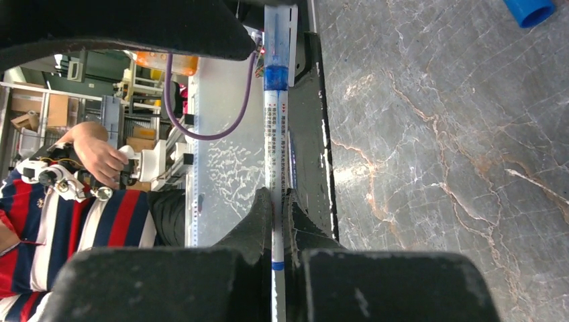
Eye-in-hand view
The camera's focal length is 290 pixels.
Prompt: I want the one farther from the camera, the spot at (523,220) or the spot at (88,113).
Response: spot at (88,113)

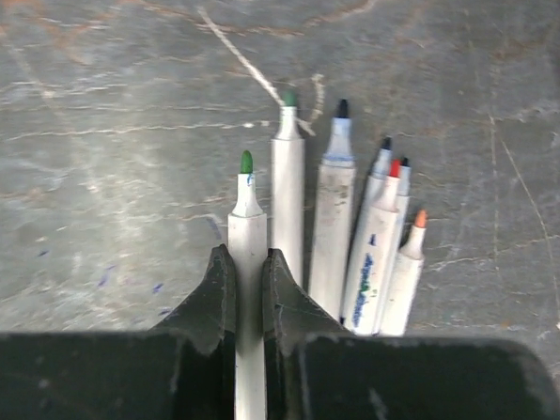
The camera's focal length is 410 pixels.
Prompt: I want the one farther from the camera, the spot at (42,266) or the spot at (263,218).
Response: spot at (42,266)

